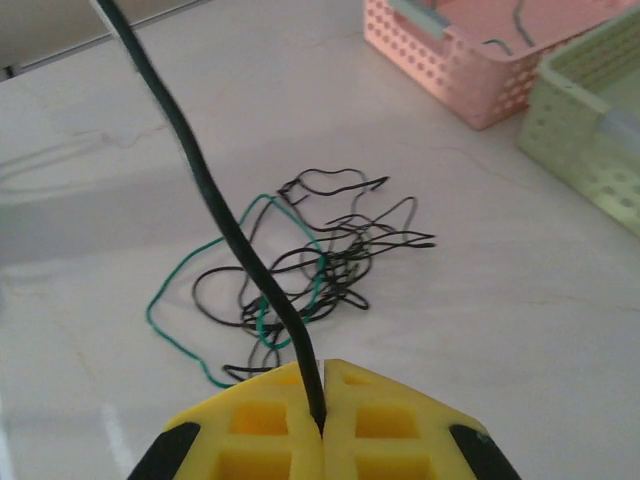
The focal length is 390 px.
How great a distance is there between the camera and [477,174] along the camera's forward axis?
34.6cm

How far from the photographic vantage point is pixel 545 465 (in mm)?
228

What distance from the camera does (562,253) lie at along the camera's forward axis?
300 mm

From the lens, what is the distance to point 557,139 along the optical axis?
1.028 ft

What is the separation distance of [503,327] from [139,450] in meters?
0.254

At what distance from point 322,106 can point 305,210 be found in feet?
0.439

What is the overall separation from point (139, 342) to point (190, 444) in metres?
0.254

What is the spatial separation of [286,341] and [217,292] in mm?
69

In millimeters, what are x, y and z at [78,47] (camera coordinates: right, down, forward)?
(-323, -259, 524)

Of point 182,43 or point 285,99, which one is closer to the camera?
point 285,99

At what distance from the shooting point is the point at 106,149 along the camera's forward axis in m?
0.392

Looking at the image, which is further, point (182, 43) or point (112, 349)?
point (182, 43)

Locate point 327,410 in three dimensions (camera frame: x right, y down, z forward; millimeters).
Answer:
(2, 30, 68)

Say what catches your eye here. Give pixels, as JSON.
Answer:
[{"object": "taut wire", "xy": [242, 245]}]

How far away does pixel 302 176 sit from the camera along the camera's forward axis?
35.7 cm

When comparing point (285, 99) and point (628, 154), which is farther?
point (285, 99)

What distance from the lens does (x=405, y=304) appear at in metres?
0.286

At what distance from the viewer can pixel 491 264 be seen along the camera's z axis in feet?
0.980
